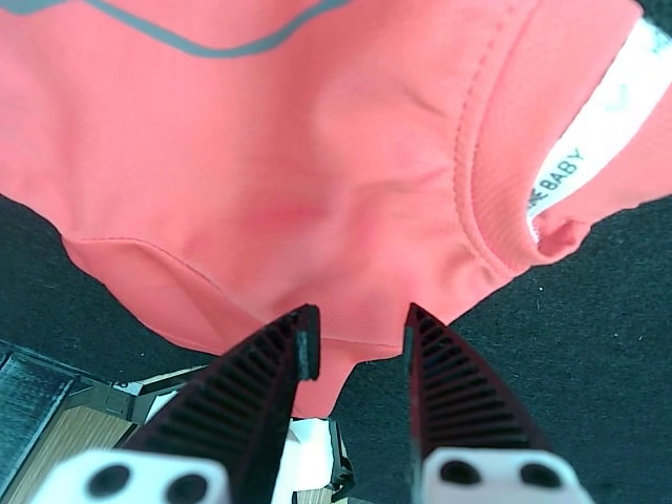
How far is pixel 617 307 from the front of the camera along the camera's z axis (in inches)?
7.12

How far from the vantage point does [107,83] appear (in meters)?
0.13

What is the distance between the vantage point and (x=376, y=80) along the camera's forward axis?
0.11 m

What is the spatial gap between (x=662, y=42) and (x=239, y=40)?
0.09 meters

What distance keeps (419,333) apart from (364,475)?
0.22 metres

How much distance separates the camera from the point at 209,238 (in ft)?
0.52

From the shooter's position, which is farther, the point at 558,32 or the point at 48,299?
the point at 48,299

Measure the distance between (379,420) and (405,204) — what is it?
0.16m

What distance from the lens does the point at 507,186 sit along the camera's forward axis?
118 mm

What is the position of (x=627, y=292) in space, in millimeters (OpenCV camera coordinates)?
(109, 17, 175)

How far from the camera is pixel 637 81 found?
96 mm

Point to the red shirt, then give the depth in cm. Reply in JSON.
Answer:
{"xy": [294, 158], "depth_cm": 13.2}

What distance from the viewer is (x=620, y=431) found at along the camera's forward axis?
23.5cm

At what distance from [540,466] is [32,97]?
0.525ft

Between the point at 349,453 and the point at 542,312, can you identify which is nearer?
the point at 542,312

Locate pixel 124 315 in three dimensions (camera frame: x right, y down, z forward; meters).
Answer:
(-0.099, 0.033, 0.228)

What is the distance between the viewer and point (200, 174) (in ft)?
0.48

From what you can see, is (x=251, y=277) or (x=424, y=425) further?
(x=251, y=277)
